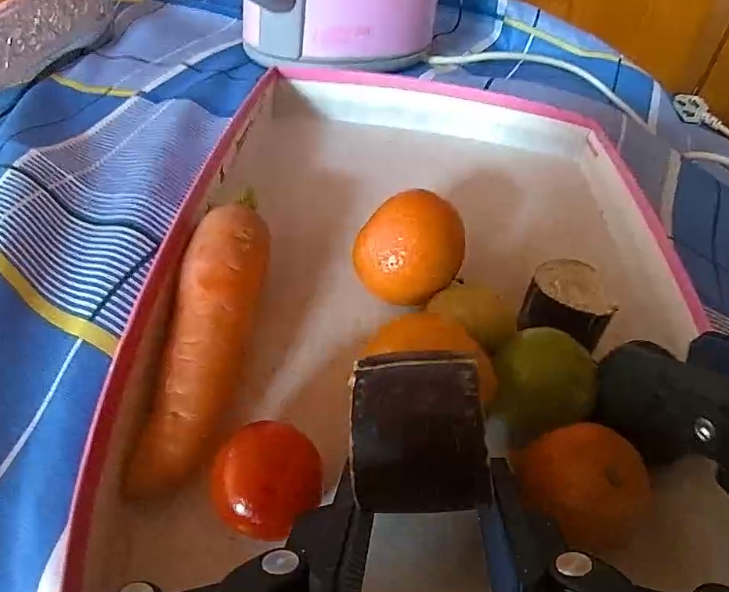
I'd like the distance from the camera to the spot at (142, 90). Report lengths in cm. Answer in JSON. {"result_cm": 27.9}
Which has the larger distance to the camera, the spot at (596, 439) or the spot at (608, 187)? Answer in JSON. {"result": "spot at (608, 187)"}
If you measured from the camera, would the spot at (56, 97) or the spot at (662, 359) be closer? Answer in JSON. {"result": "spot at (662, 359)"}
Along the viewing direction, how far away is the spot at (41, 527) (cm)? Answer in JSON. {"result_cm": 10.2}
I want to know how far the spot at (616, 95) is from the camera. Report lengths in cm. Answer in JSON. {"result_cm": 36.9}
What's the as-the-crow-flies distance from the spot at (41, 527) to the spot at (608, 187) (cm)? Answer in JSON. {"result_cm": 27.2}
